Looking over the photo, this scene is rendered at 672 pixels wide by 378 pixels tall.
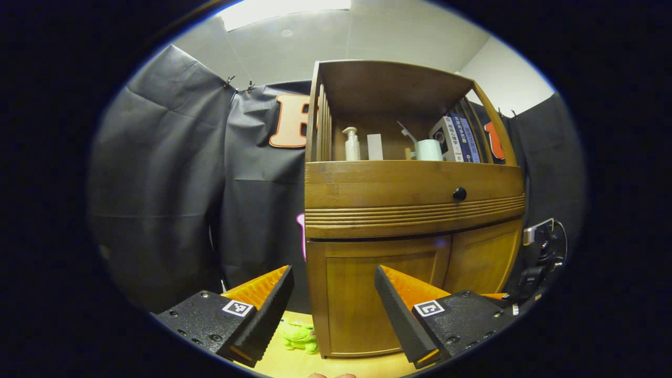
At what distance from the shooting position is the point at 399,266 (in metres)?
0.261

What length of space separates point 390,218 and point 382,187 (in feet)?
0.194

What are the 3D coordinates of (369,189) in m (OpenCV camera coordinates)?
(0.057, -0.004, 0.270)

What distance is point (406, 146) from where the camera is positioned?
662mm

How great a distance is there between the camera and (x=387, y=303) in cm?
9.4

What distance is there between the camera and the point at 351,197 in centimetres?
27.1

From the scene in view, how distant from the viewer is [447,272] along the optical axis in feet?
0.827

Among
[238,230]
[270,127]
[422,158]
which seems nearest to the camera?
[422,158]

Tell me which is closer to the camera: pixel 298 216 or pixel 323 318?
pixel 323 318

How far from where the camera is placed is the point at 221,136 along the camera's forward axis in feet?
1.784

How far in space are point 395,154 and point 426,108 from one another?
0.313 m

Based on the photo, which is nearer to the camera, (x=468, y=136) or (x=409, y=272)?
(x=409, y=272)

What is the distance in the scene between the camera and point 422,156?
429 mm

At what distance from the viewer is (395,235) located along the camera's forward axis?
0.257 meters

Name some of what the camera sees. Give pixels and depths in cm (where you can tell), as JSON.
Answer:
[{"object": "pump bottle", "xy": [351, 144], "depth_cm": 53.6}, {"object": "cup", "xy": [428, 149], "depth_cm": 41.0}, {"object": "black knob", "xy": [460, 193], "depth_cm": 23.9}, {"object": "green toy", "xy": [297, 336]}, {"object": "wooden shoe cabinet", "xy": [409, 194], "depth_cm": 26.3}]

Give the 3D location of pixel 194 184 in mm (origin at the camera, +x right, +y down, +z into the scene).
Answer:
(-444, -26, 393)

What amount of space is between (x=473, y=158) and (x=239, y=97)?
1127mm

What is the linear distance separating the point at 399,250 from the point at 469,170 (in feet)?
0.741
